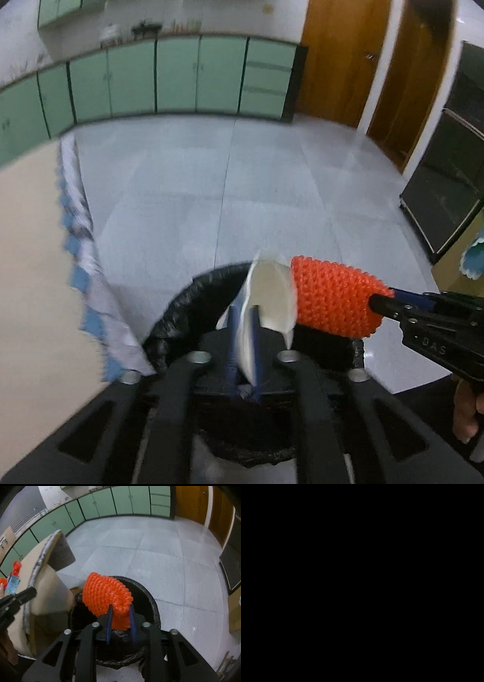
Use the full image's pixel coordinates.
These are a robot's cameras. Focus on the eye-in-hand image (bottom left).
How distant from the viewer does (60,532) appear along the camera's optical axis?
348 mm

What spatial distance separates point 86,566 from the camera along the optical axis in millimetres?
890

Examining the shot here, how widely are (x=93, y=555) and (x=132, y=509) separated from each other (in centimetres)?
133.3

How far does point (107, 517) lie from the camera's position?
170.2 centimetres

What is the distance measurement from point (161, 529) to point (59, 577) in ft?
4.879

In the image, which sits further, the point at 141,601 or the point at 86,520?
the point at 86,520

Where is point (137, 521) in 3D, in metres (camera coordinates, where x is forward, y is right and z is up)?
(1.308, 0.275, 1.089)

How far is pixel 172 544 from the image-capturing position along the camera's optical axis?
0.867m

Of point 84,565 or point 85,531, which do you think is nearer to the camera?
point 84,565

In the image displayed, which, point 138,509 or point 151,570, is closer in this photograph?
point 151,570

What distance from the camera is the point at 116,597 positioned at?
116mm

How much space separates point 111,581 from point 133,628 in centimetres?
8.8

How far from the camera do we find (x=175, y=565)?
0.708 m

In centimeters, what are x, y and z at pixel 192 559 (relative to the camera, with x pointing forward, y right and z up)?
(71.7, 72.6, 26.1)

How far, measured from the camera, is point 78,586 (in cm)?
76.6

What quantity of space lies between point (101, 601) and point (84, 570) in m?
0.826

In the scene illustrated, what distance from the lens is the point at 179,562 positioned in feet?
2.359
